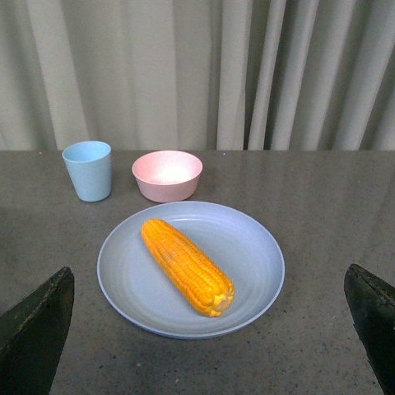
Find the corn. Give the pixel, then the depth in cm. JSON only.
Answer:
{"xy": [187, 265], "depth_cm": 36.4}

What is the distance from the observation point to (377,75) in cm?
63.8

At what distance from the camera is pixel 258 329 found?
353mm

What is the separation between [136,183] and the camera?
24.05 inches

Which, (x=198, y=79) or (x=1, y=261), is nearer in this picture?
(x=1, y=261)

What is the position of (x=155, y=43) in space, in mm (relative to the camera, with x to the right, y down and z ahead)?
(-78, -284, 603)

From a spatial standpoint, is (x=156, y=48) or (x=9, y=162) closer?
(x=156, y=48)

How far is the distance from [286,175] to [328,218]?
0.145 metres

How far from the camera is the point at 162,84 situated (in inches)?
25.47

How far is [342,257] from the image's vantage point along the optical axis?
0.454 m

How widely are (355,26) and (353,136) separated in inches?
8.72

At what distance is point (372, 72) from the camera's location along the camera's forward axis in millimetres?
640

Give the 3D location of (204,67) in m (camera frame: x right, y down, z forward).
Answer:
(0.013, -0.258, 0.655)

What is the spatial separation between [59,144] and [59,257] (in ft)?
1.197

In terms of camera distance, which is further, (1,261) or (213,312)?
(1,261)

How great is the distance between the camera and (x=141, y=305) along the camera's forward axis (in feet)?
1.202

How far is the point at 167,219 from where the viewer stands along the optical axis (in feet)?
1.608

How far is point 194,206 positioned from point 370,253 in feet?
0.838
